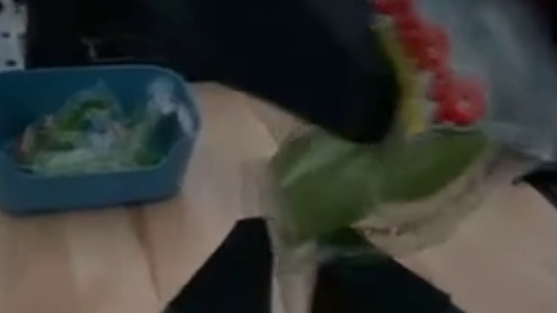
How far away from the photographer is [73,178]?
0.42 meters

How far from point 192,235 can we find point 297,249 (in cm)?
35.3

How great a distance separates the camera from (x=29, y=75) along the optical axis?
470 mm

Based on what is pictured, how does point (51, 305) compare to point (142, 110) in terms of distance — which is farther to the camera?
point (142, 110)

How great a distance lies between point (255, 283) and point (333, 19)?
0.04 meters

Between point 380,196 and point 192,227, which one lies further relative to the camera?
point 192,227

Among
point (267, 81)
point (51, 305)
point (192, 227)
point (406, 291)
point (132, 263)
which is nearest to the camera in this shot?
point (406, 291)

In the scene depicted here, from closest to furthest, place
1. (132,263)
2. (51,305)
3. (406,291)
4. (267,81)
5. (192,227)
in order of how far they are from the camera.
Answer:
(406,291), (267,81), (51,305), (132,263), (192,227)

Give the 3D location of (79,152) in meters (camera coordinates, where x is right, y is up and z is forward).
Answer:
(-0.136, 0.003, 0.436)

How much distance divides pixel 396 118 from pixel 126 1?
62mm

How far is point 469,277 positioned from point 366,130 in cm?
39.8

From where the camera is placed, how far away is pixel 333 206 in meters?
0.10

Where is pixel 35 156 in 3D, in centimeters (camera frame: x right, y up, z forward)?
(-16.5, 0.0, 43.1)

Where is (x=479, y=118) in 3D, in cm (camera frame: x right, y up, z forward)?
(2.7, 0.5, 9.1)

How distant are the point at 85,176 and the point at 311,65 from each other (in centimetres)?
35.5

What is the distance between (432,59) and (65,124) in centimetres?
41.2

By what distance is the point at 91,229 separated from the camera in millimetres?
432

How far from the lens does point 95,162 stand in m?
0.43

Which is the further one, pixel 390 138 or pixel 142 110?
pixel 142 110

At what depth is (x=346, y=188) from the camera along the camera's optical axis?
9.9 cm

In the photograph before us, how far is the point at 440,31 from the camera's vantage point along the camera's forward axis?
0.305ft

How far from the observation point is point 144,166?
440 millimetres

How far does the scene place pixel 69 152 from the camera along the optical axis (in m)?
0.43
